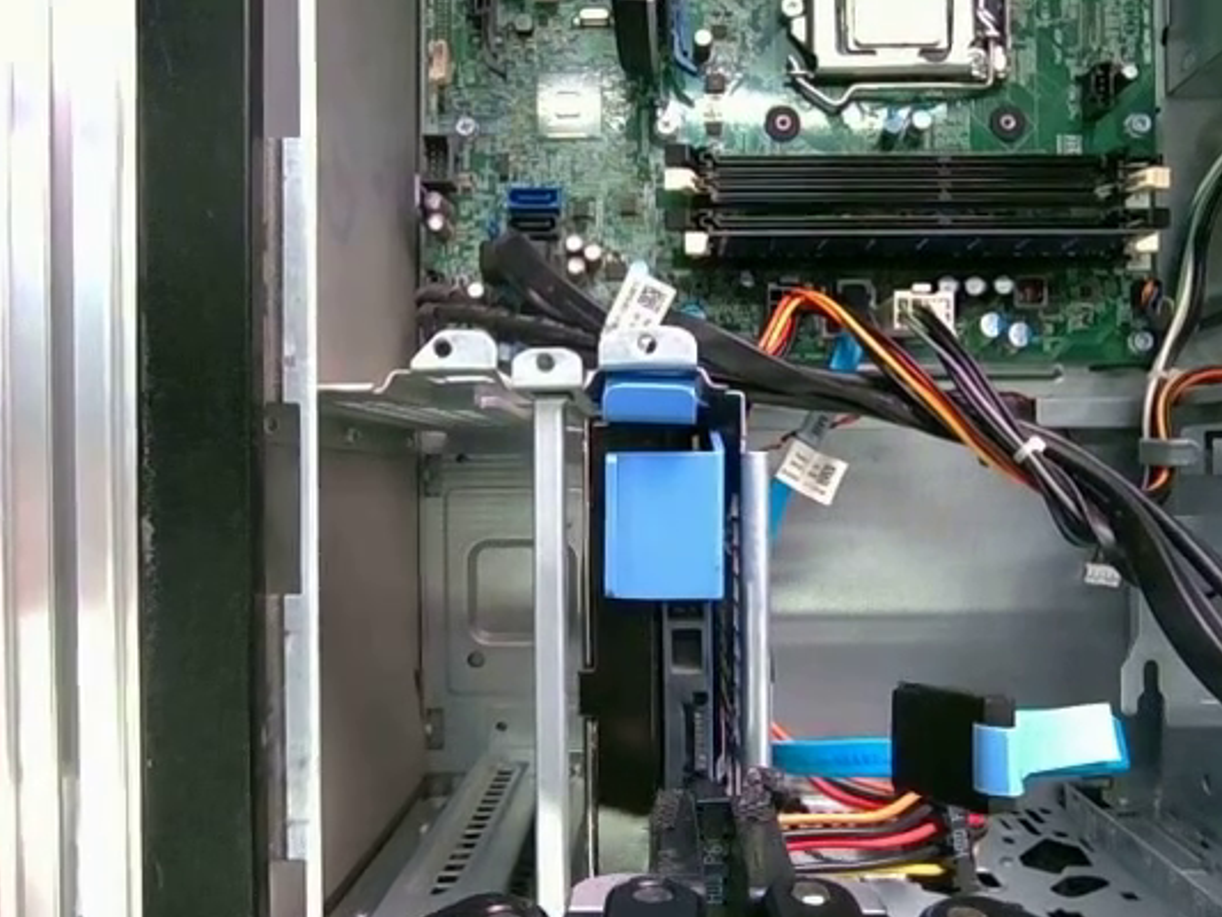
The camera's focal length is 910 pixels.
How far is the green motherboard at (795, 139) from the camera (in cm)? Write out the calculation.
True size ~ 24.2 cm
Endpoints: (425, 139), (1154, 139)
Size in the image = 1154 - 425 = 729 px
Depth = focal length * true size / size in the image = 910 * 24.2 / 729 = 30.2 cm
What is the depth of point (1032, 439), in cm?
24.7
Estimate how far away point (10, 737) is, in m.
0.32
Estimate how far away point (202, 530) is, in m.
0.14
